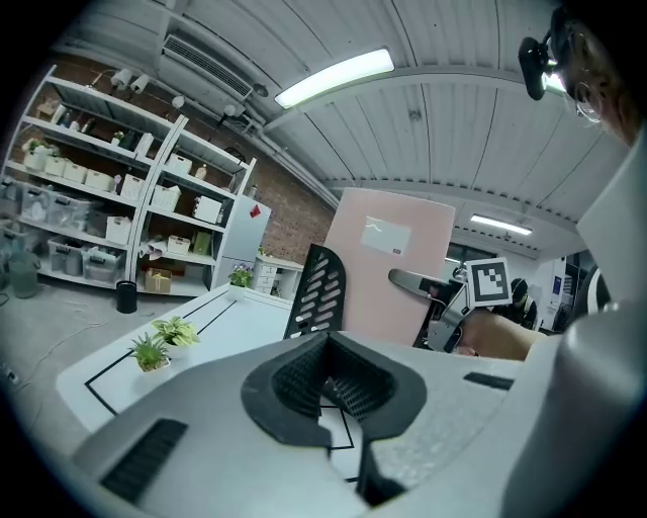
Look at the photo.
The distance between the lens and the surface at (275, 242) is 10.6 feet.
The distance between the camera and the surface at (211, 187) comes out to 4.8 feet.
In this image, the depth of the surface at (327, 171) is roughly 10.8 feet.
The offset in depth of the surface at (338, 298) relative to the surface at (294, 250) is -11.4 feet.
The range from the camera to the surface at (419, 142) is 5.3 feet.
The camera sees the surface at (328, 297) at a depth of 1.0 feet.
